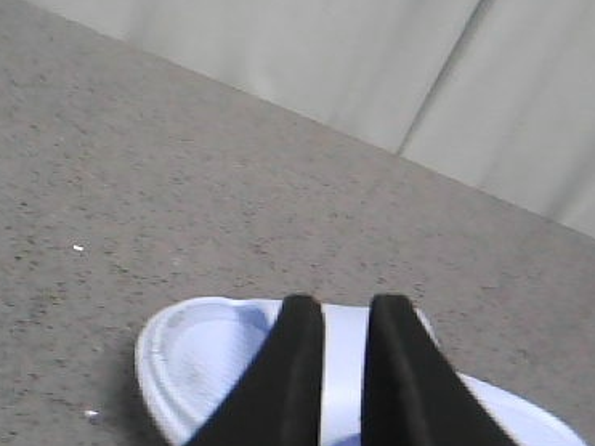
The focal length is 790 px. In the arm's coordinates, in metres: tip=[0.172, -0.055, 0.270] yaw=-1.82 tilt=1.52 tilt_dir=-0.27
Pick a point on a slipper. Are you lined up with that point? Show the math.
Slipper: pixel (196, 347)
Spot straight below the gripper: below the image
Gap right in the image ≈ 0.012 m
Gap up in the image ≈ 0.173 m
Image right, in the arm's axes = (cos(yaw), sin(yaw)) = (cos(-1.82), sin(-1.82)) = (-0.247, -0.969)
Image up, in the arm's axes = (-sin(yaw), cos(yaw)) = (0.969, -0.247)
Move = gap right × image right + gap up × image up = 0.012 × (-0.247, -0.969) + 0.173 × (0.969, -0.247) = (0.165, -0.054) m
New position = tip + move = (0.172, -0.055) + (0.165, -0.054) = (0.337, -0.109) m
Distance to move = √(0.165² + (-0.054)²) = 0.174 m
Lined up (within 0.02 m)? 0.174 ≥ 0.02, so no
